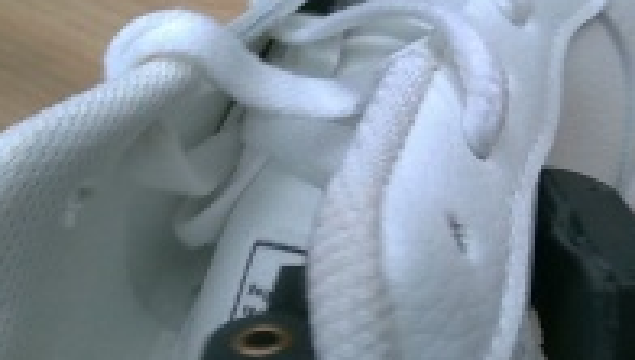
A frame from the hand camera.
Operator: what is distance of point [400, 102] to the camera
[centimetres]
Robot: approximately 9.0 cm
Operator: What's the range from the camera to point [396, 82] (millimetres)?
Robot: approximately 93 mm
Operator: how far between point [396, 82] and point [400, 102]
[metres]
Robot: approximately 0.004 m
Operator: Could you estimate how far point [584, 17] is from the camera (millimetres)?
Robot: approximately 112 mm
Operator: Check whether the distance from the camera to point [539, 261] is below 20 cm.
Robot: yes
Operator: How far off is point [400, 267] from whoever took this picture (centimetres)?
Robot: approximately 7.3 cm
